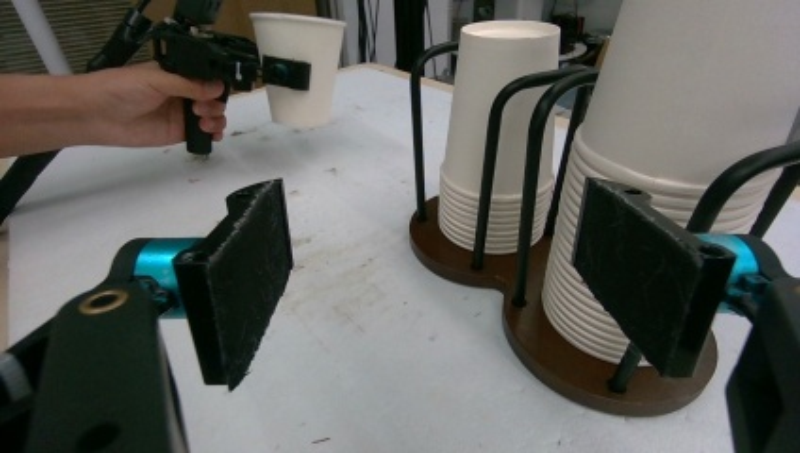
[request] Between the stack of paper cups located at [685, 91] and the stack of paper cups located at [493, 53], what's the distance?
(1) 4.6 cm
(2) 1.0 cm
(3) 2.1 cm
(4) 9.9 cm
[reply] 4
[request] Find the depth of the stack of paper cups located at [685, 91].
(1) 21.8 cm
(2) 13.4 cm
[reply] 2
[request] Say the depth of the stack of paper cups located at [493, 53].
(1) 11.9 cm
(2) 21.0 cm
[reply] 2
